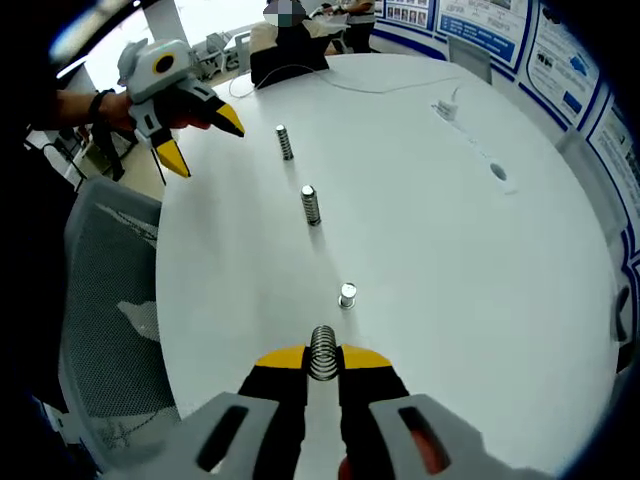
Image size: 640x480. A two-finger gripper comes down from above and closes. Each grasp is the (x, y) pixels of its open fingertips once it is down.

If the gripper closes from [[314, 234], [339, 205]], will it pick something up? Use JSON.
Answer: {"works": false, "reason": "misses"}

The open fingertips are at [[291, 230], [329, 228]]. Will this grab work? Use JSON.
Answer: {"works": false, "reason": "misses"}

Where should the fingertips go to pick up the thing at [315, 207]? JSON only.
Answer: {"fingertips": [[295, 211], [328, 204]]}

